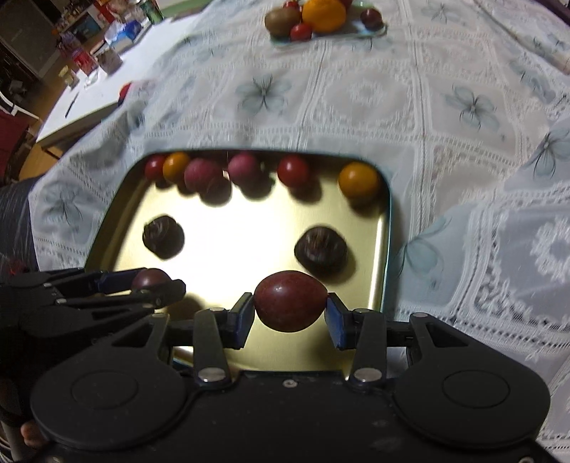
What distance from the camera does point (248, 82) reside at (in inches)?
12.51

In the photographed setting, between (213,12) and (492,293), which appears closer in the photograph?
(492,293)

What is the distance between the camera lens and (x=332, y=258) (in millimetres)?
211

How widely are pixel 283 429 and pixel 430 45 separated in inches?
17.46

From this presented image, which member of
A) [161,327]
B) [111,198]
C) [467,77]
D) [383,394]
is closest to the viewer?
[383,394]

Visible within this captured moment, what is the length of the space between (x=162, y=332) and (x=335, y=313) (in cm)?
7.2

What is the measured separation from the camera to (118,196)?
0.907 feet

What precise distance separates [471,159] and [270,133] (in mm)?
228

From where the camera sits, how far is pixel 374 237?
234mm

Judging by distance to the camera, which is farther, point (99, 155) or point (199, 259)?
point (99, 155)

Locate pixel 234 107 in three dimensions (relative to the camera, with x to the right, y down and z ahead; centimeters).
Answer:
(-7.3, -16.2, 30.5)

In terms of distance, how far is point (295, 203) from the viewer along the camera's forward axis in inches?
10.27

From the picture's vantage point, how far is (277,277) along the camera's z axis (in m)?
0.135

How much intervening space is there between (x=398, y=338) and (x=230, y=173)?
0.732 ft

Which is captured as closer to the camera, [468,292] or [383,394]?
[383,394]

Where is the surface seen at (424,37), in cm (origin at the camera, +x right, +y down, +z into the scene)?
(20.3, -30.1, 28.5)

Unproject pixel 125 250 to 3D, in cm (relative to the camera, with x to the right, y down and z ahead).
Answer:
(-20.2, 1.9, 27.8)

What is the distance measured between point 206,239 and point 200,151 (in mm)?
99

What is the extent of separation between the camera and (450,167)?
0.226 metres

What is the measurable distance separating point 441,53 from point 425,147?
0.627 ft

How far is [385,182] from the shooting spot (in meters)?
0.220

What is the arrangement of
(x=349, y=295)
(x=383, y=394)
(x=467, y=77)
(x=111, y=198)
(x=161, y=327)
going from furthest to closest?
(x=111, y=198), (x=467, y=77), (x=349, y=295), (x=161, y=327), (x=383, y=394)

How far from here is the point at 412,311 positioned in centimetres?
18.3
